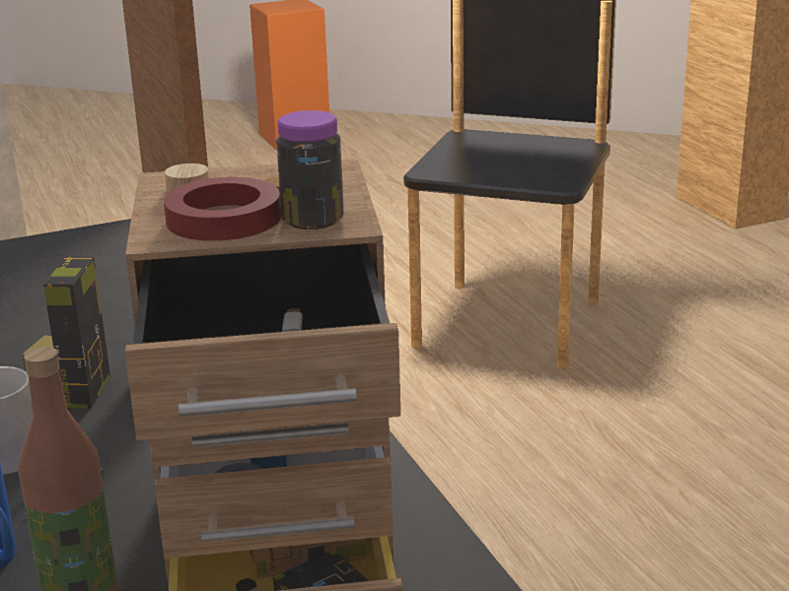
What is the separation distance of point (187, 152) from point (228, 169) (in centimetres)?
112.2

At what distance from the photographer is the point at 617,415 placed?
2.85 metres

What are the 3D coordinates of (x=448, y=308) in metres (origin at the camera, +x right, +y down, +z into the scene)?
(0.146, 0.036, 3.387)

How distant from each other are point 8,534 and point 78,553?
0.13 metres

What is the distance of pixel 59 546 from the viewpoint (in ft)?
3.94

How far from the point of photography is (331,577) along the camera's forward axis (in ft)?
4.15

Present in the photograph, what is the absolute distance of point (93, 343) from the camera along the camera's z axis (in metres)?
1.67

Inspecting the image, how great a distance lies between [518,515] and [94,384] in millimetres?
1106

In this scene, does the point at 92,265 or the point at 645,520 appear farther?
the point at 645,520

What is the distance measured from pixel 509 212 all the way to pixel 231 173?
2732 millimetres

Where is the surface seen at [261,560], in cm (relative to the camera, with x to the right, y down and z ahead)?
(-13.9, 27.8, 130.2)

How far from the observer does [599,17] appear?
307.1cm

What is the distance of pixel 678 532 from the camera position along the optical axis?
96.13 inches

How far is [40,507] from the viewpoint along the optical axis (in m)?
1.19

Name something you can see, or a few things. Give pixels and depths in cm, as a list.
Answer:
- USB stick [292,320]: 120.7 cm
- jar [310,169]: 117.0 cm

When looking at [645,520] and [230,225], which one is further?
[645,520]

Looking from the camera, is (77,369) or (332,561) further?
(77,369)

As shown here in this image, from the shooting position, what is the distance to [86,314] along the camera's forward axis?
1640 mm
